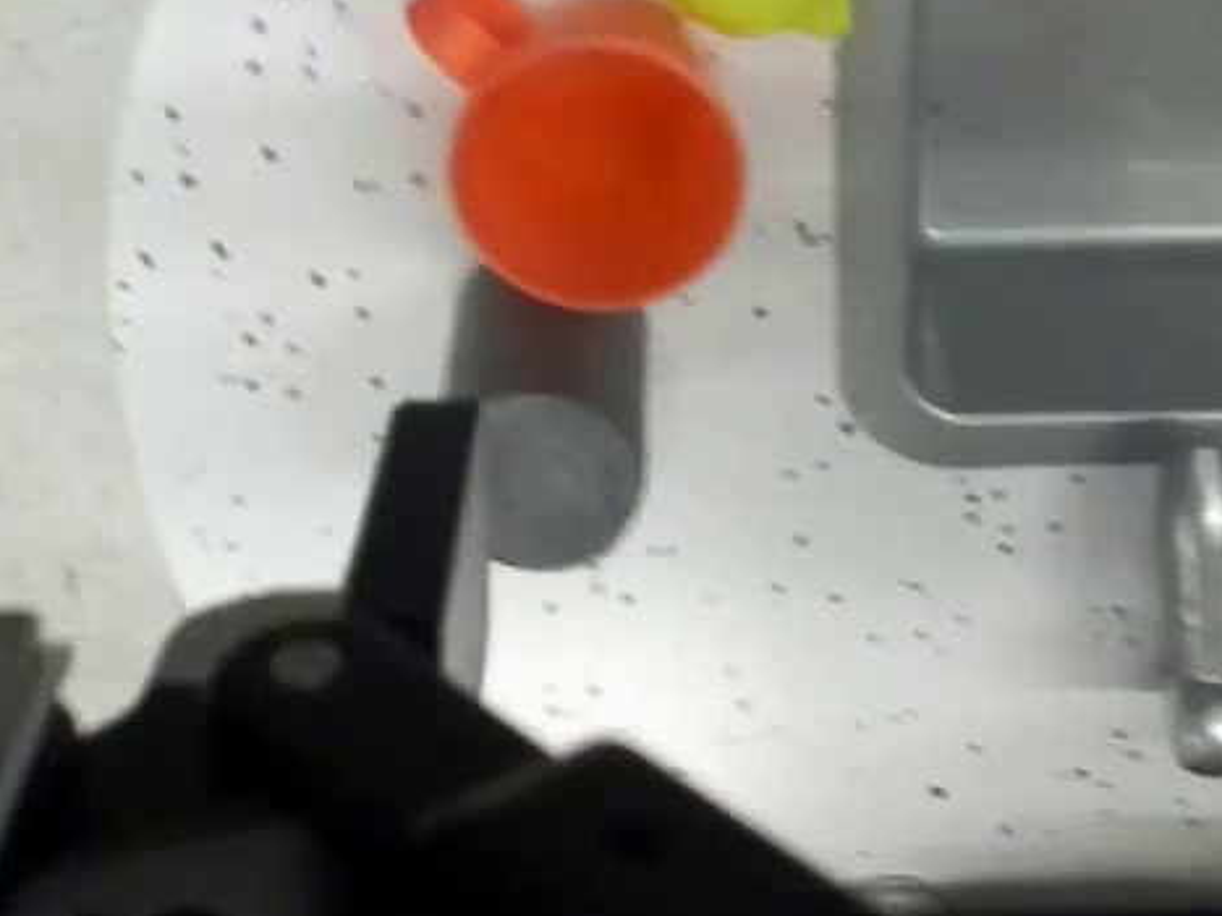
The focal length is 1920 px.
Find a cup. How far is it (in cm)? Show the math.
Position in the image: (600, 155)
Edge pixels: (449, 158), (716, 93)
Span in pixels = √((716 - 449)² + (158 - 93)²) = 275 px
Physical span ≈ 5.3 cm
Distance = focal length × physical span / span in pixels = 1920 × 5.3 / 275 = 37.0 cm
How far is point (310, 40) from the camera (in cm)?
39.8
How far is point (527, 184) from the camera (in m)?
0.375
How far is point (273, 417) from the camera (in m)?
0.441
